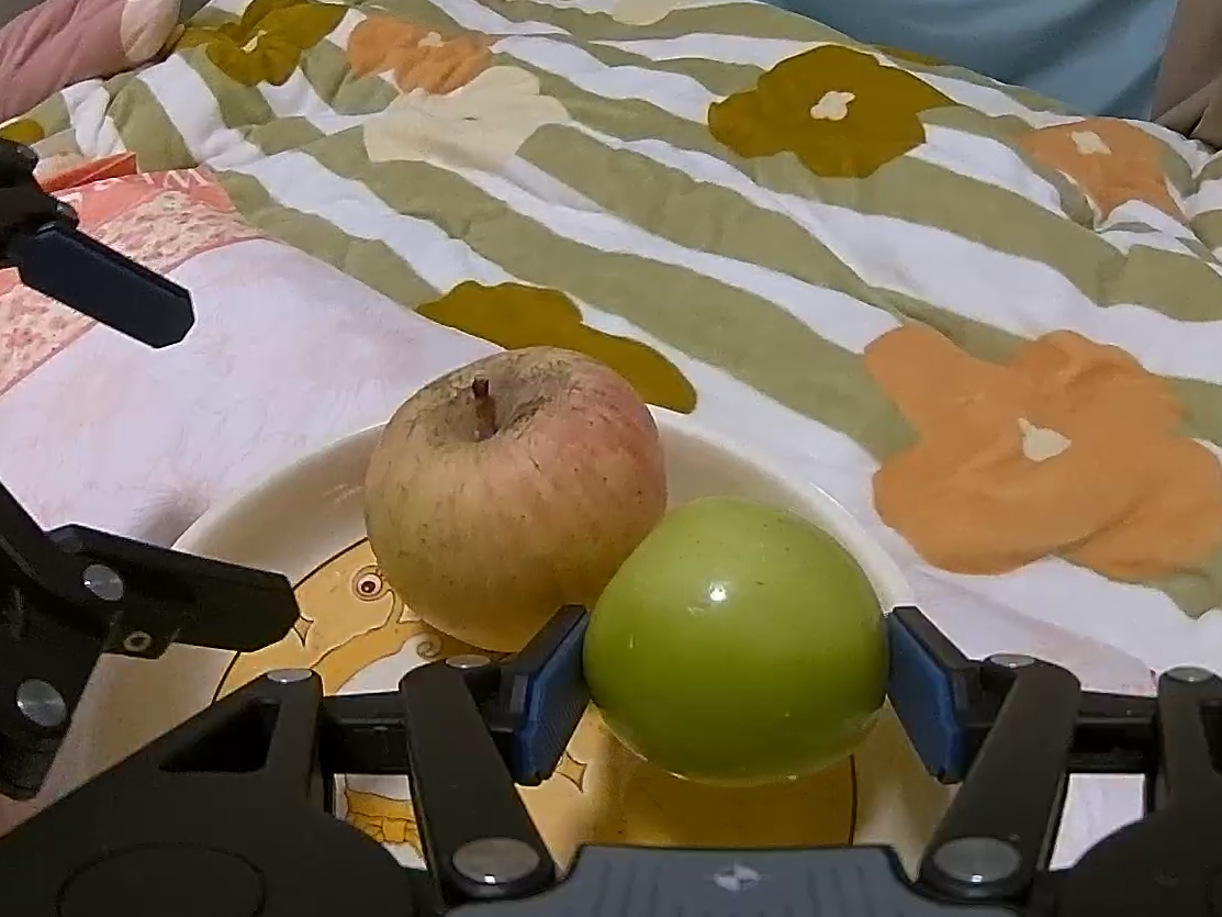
### If a tool sweeps the pink plush at [108, 23] rightward in the camera image, does the pink plush at [108, 23] get closer to the red apple at [516, 479]?
yes

### Relative to the green apple at [736, 642], does the pink plush at [108, 23] belong to the background or the foreground of the shot?
the background

### To protect a centred gripper from the pink plush at [108, 23], on which side should a bumper pad go, left or right?
left

### Along the camera's left-right direction, which way would the green apple at [736, 642] have to move to get closer to the red apple at [516, 479]: right or left?
left

